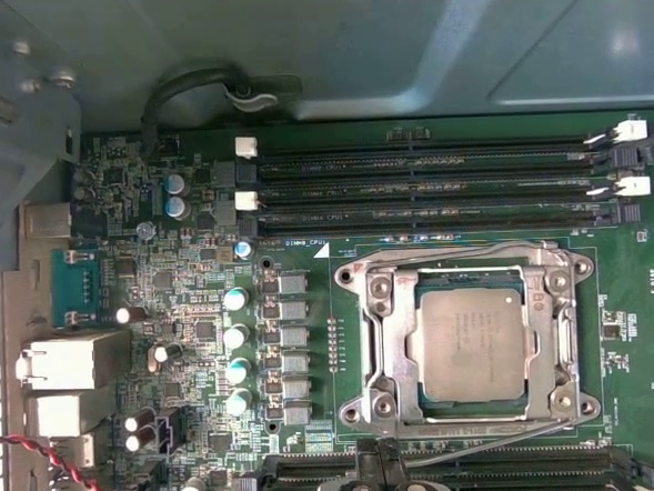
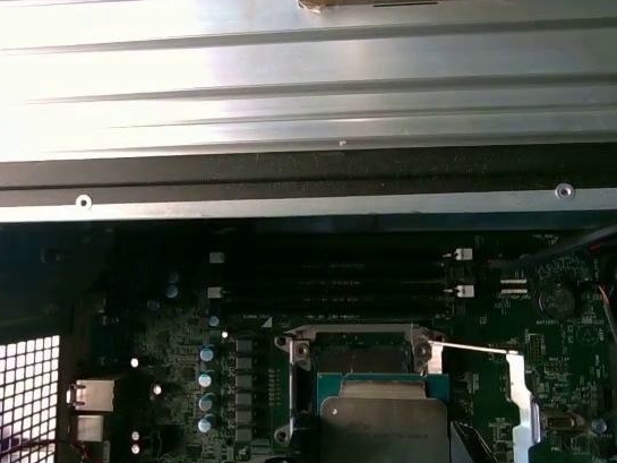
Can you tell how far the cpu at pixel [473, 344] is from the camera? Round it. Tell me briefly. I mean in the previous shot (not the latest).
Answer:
Looks like 7 inches.
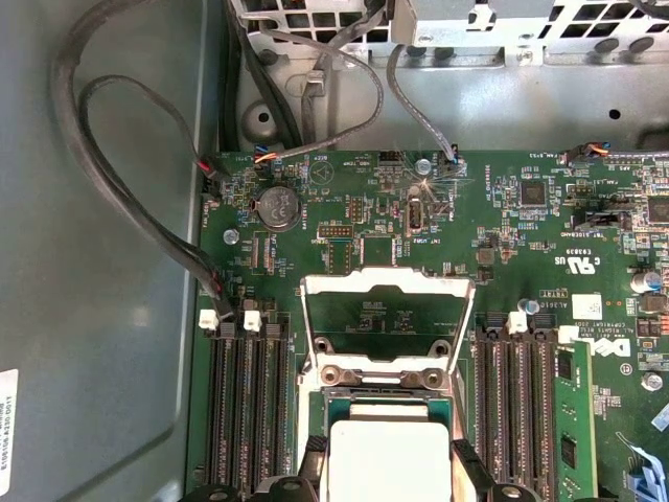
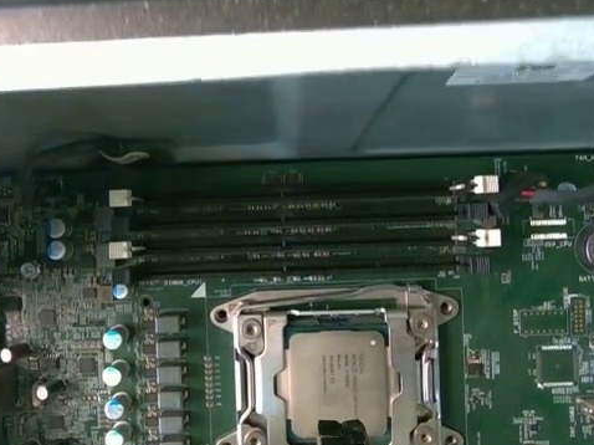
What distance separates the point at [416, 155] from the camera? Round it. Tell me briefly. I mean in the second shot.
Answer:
Somewhere near 5 inches.
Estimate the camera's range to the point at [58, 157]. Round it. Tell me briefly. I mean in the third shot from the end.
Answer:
It's 13 inches away.
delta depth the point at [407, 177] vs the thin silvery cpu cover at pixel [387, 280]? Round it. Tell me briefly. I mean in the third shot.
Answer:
The gap is 2 inches.
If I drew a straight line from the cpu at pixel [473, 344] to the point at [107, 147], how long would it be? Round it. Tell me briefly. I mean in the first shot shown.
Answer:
Close to 7 inches.
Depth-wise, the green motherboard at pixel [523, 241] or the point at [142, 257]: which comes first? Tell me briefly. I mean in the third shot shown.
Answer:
The closer one is the point at [142, 257].
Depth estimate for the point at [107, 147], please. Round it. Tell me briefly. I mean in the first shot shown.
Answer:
I'd estimate 7 inches.
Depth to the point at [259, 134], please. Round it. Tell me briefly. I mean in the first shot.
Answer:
I'd say 7 inches.
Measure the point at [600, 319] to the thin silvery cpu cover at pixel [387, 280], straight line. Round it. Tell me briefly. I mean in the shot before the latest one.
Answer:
About 5 inches apart.
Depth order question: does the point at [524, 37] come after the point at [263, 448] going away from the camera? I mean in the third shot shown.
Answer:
No
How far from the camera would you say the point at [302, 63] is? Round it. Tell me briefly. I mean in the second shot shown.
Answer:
Around 12 inches.
